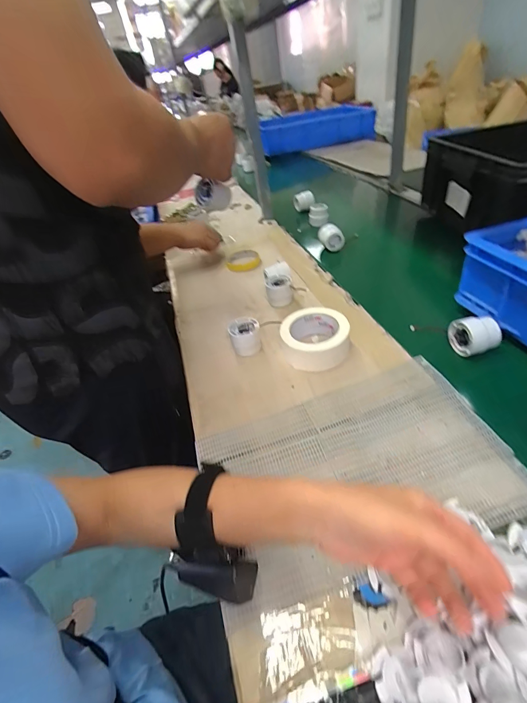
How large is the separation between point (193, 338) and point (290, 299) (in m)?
0.20

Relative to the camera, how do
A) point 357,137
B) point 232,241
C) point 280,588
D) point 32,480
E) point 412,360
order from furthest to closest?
point 357,137 → point 232,241 → point 412,360 → point 280,588 → point 32,480

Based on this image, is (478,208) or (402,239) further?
(402,239)

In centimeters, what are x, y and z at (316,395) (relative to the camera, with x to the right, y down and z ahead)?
(7.9, 6.6, 50.5)

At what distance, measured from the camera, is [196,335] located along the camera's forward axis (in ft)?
2.17

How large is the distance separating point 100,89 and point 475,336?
52.5 cm

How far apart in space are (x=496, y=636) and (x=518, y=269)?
1.383 feet

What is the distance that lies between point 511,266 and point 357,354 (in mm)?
239

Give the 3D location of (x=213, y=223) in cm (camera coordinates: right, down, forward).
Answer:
(-16.1, -40.9, 108.6)

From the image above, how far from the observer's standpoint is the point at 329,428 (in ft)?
1.49

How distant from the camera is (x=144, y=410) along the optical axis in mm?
506

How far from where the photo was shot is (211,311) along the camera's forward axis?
72.6 cm

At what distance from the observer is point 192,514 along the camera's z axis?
28.5cm

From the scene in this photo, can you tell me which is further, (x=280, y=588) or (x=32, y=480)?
(x=280, y=588)

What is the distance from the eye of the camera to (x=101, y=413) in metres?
0.48

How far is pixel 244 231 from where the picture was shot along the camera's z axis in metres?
1.07

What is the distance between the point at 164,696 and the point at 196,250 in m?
0.84

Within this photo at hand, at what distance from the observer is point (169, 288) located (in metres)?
0.94

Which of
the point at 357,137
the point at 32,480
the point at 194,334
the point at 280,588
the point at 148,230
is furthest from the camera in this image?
the point at 357,137

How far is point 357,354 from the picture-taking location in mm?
549

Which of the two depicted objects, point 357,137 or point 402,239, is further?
point 357,137

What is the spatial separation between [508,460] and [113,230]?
0.53 meters

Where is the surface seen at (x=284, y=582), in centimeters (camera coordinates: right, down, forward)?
(2.0, 22.4, 32.8)
